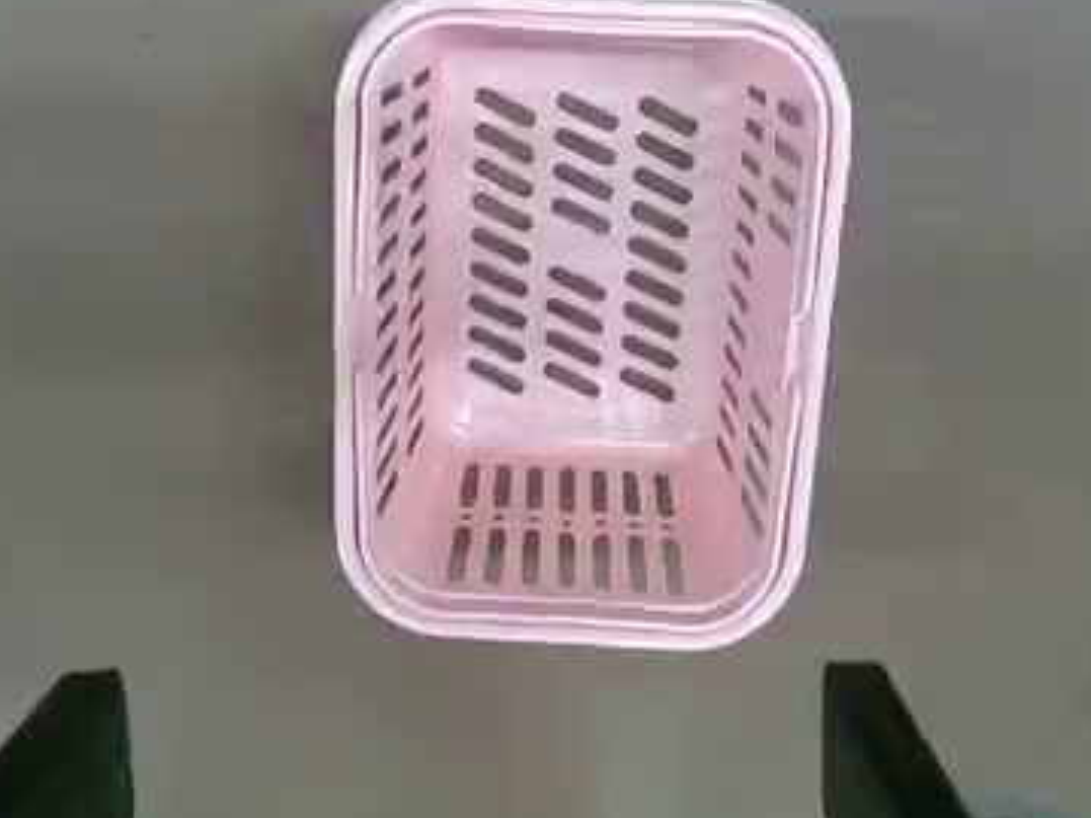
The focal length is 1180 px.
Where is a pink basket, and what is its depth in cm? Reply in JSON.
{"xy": [591, 183], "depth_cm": 61.4}
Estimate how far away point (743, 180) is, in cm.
58.2
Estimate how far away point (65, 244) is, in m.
0.628
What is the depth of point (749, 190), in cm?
57.1
